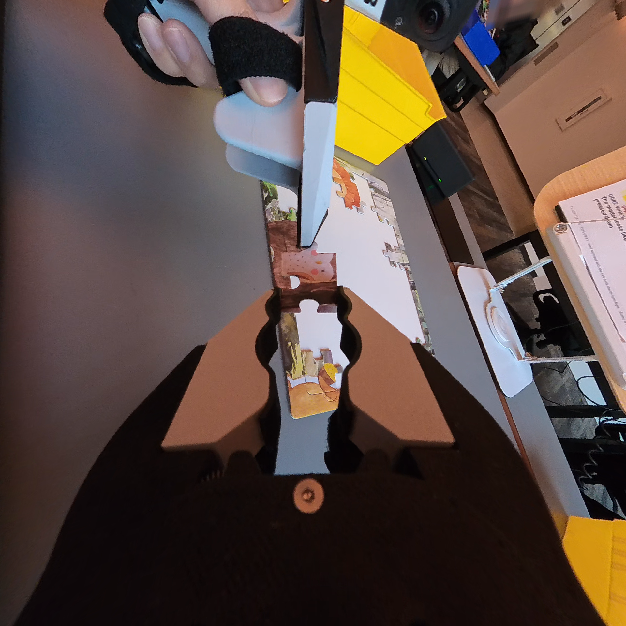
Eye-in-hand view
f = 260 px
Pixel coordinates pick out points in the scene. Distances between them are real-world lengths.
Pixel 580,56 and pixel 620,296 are 794 centimetres apart.
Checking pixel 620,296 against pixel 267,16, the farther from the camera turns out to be pixel 620,296.
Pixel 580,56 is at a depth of 482 centimetres.
